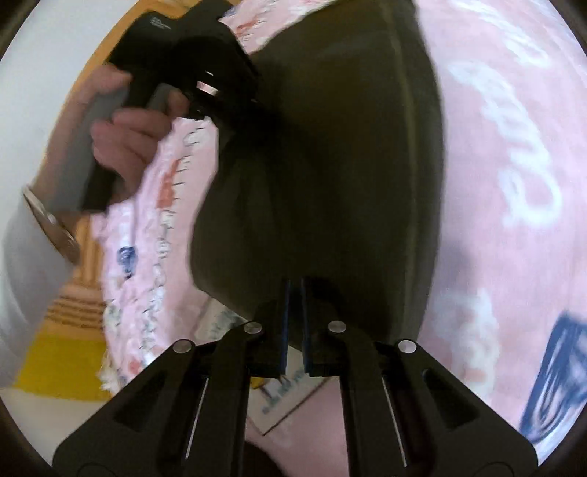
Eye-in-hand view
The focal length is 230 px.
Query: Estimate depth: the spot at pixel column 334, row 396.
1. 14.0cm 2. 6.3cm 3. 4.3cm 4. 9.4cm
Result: 1. 14.0cm
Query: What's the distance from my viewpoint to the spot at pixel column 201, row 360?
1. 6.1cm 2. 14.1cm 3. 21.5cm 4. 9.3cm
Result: 1. 6.1cm
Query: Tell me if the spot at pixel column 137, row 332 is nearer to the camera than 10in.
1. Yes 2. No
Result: 2. No
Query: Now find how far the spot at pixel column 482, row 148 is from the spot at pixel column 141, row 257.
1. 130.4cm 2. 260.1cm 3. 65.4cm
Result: 3. 65.4cm
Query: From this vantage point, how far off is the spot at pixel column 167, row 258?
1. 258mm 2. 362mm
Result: 2. 362mm
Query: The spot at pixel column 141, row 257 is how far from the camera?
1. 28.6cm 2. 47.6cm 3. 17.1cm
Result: 2. 47.6cm
